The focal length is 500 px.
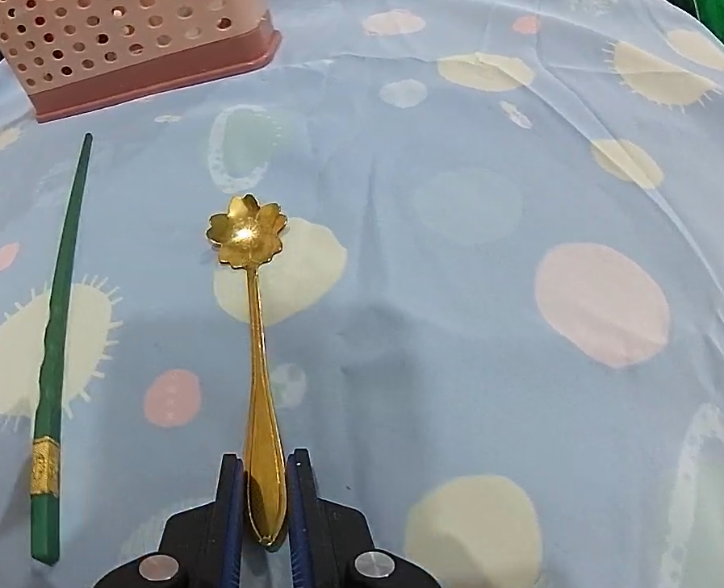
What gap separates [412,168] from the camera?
19.6cm

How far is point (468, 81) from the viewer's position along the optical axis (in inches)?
9.27

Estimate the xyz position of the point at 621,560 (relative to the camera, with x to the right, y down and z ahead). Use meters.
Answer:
(0.067, 0.061, 0.099)

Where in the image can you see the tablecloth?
(546, 168)

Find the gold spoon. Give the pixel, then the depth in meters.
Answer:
[257, 362], 0.144 meters

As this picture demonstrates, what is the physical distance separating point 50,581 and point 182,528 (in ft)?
0.218

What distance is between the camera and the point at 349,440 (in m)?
0.127

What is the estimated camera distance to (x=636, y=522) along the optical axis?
0.104 m

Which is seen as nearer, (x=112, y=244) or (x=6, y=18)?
(x=112, y=244)

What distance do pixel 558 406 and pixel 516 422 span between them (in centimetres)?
1.3

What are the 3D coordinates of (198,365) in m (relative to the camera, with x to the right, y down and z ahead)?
(-0.050, 0.022, 0.147)

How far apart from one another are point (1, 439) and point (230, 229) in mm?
113

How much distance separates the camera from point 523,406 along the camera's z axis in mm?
127

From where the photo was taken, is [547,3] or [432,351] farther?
[547,3]

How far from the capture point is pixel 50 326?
6.41 inches

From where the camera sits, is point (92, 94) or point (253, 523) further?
point (92, 94)

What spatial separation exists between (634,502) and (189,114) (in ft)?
0.863

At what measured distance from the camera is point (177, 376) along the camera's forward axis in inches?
5.74

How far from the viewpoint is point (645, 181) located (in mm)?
179
